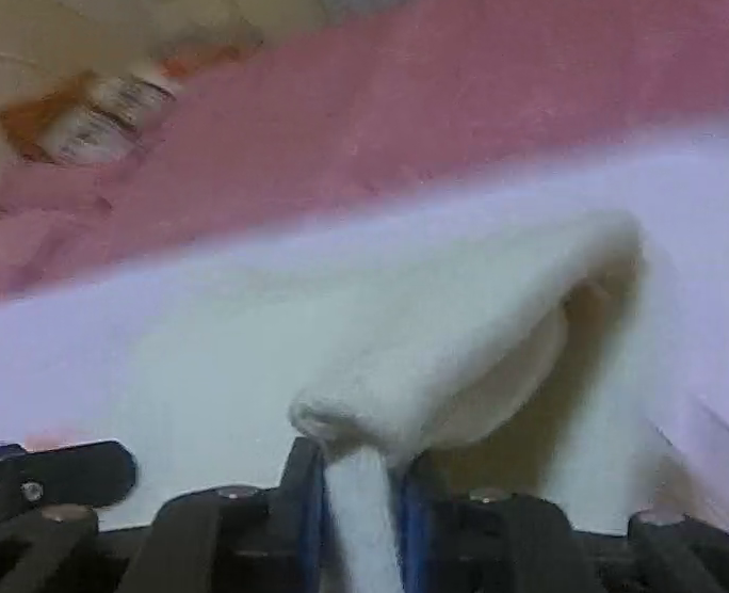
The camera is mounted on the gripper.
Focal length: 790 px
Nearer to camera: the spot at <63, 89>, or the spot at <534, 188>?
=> the spot at <534, 188>
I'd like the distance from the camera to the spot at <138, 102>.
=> 1.88 metres
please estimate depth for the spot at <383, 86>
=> 1.27 metres
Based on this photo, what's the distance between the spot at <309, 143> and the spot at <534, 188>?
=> 1.03 metres
